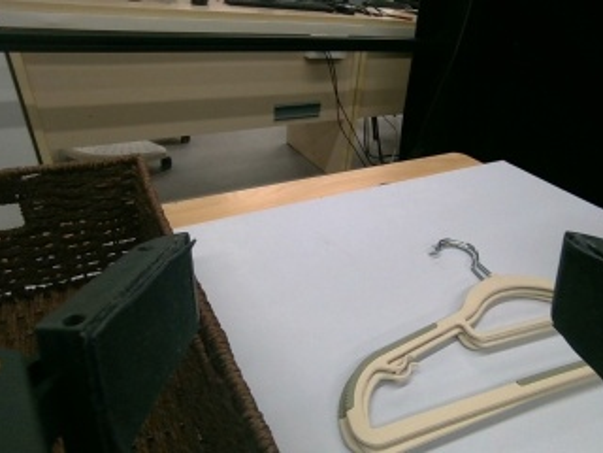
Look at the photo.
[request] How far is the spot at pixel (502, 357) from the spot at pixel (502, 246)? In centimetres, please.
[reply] I get 19 centimetres.
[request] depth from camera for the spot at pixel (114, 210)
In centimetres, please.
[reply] The depth is 37 centimetres.
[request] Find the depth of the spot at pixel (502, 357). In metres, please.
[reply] It's about 0.34 metres away.
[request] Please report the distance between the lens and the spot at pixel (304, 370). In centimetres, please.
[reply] Maybe 32 centimetres.
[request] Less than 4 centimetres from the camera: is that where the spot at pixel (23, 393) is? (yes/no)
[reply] no
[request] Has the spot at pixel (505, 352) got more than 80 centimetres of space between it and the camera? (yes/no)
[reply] no
